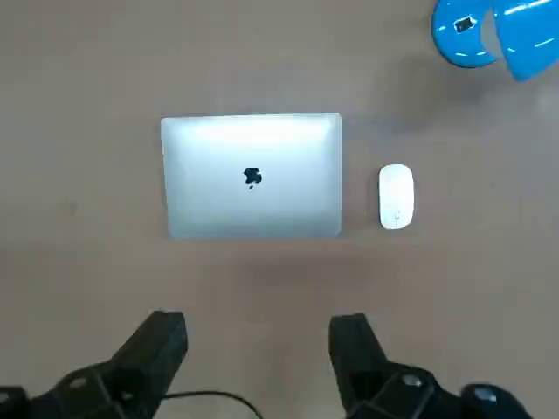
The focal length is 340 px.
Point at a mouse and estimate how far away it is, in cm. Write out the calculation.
Position in the image: (396, 196)
Edge pixels: (396, 164), (396, 229)
Apparent size = 229 - 164 = 65 px
Physical size ≈ 11.2 cm
Distance = focal length * physical size / apparent size = 340 * 11.2 / 65 = 58.6 cm
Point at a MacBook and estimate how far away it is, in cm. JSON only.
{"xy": [251, 175], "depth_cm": 58.3}
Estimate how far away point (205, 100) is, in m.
0.568
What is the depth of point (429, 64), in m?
0.558
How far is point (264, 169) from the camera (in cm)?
58.1
